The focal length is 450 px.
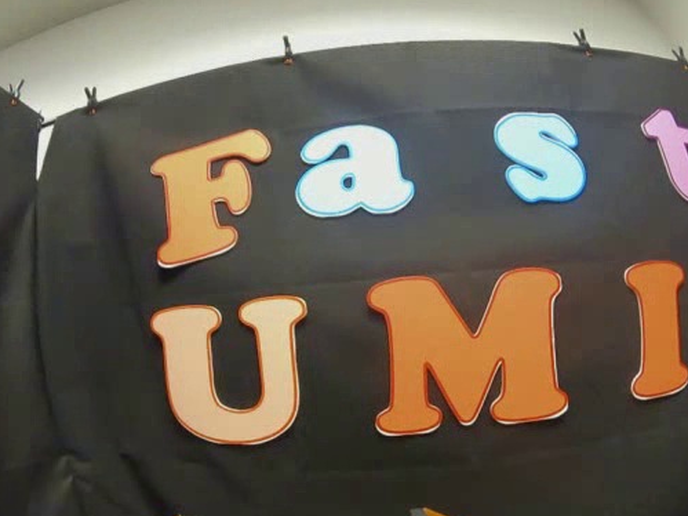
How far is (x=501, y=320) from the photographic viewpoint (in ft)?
2.489

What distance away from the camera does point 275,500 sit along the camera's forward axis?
0.712 meters

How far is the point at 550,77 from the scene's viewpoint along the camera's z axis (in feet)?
3.038

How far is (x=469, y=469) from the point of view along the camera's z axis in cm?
68.6

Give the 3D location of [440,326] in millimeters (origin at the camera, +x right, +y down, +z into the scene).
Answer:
(175, 134, 769)

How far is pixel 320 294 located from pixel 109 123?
82.0cm

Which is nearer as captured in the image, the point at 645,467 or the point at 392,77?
the point at 645,467

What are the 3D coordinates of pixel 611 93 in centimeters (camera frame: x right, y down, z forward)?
(68.1, -49.9, 89.8)

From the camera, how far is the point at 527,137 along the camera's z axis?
874mm

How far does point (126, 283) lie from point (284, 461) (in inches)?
22.05

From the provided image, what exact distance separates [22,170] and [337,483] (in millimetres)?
1175

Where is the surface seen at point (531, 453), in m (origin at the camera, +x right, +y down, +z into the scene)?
(0.355, 0.384, 0.679)

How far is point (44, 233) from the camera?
0.940 m

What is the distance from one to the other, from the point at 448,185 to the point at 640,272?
0.444 meters

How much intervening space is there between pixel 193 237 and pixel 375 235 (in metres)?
0.381

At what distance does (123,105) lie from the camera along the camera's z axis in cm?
107.0

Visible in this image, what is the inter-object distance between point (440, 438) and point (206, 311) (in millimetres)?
530

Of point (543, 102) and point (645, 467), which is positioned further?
point (543, 102)

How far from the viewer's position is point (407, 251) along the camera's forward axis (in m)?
0.824

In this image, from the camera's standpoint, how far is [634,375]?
695mm
